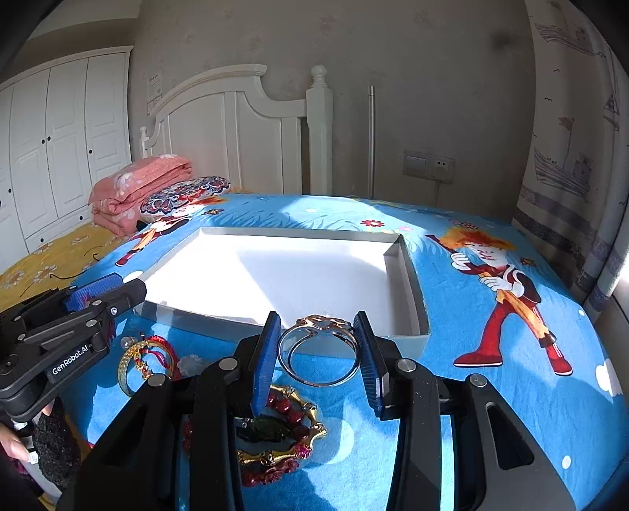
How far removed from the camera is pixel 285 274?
10.97 inches

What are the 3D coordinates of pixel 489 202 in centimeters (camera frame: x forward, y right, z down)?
(65.0, 58.2, -19.3)

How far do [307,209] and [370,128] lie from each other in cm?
40.4

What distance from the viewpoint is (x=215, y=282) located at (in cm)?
26.7

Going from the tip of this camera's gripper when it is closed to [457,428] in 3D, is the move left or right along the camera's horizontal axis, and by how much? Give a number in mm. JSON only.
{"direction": "right", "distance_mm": 44}

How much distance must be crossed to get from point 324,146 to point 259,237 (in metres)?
0.601

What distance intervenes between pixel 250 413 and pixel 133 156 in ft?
8.033

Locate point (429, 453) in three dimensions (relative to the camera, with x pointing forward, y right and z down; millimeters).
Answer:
(38, 26, 45)

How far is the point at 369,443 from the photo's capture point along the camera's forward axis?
0.117 meters

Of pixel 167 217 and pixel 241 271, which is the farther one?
pixel 167 217

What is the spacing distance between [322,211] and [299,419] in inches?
15.45

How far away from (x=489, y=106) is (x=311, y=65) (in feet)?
2.136

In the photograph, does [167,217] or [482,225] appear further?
[167,217]

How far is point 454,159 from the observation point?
65.3 cm

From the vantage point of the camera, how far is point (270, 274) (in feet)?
0.917

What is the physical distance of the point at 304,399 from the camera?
14.8cm

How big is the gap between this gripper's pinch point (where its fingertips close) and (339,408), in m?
0.067

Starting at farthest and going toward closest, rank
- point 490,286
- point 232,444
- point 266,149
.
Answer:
point 266,149
point 490,286
point 232,444

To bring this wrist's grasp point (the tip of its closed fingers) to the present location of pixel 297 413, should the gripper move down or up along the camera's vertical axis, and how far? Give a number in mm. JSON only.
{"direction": "down", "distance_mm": 61}

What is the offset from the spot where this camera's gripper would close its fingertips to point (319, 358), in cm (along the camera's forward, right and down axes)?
(5.1, 0.1, 4.1)

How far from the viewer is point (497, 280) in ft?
0.837

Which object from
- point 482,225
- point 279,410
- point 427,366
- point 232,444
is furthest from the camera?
point 482,225

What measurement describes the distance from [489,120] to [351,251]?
696mm

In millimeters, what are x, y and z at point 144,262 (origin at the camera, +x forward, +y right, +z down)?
(317, -275, 5)

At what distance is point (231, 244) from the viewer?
1.085 feet

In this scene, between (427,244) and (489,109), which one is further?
(489,109)

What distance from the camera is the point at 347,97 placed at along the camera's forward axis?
714 mm
